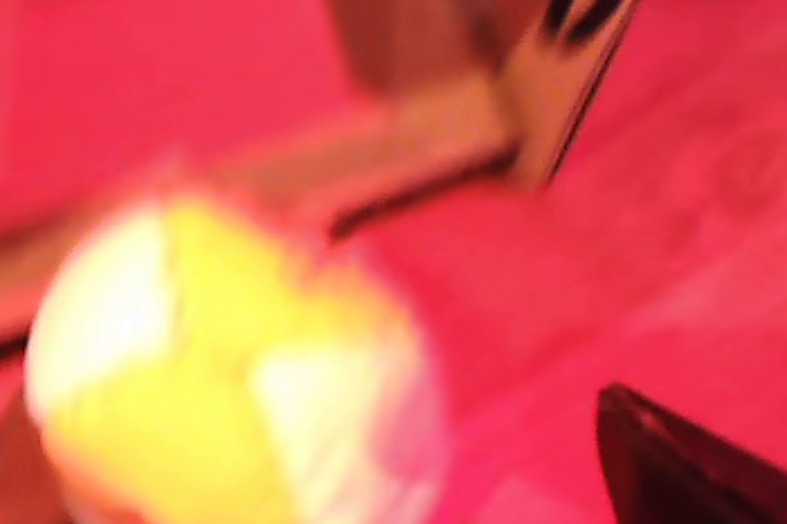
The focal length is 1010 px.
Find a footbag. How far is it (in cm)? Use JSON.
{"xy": [234, 414], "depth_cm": 11.3}
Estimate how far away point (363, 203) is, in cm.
18.8
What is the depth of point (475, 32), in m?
0.20
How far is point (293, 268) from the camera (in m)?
0.13
